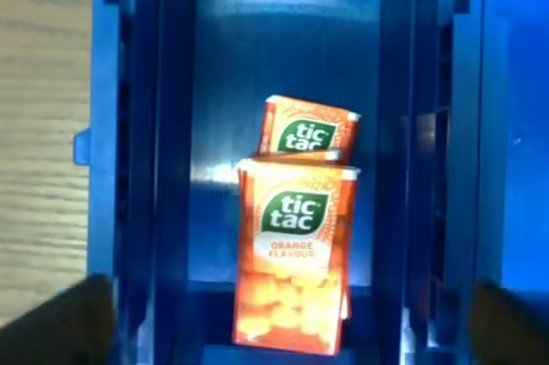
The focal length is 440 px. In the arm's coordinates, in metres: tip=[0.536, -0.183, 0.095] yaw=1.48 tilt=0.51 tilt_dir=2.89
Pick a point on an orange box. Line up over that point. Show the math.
Orange box: at (296, 194)
Spot straight below the gripper: (279, 255)
Offset right in the picture ≈ 0.005 m
Offset up in the picture ≈ 0.021 m
Picture right, in the arm's axes = (cos(yaw), sin(yaw)) = (cos(1.48), sin(1.48)) = (0.091, 0.996)
Picture up, in the arm's axes = (-sin(yaw), cos(yaw)) = (-0.996, 0.091)
Move = offset right · picture right + offset up · picture up = 0.005 · (0.091, 0.996) + 0.021 · (-0.996, 0.091) = (-0.020, 0.007) m
Target = tip + move = (0.536, -0.183) + (-0.020, 0.007) = (0.516, -0.176) m
Length of the move = √((-0.020)² + 0.007²) = 0.021 m
Lined up already (within 0.02 m)? 0.021 ≥ 0.02, so no
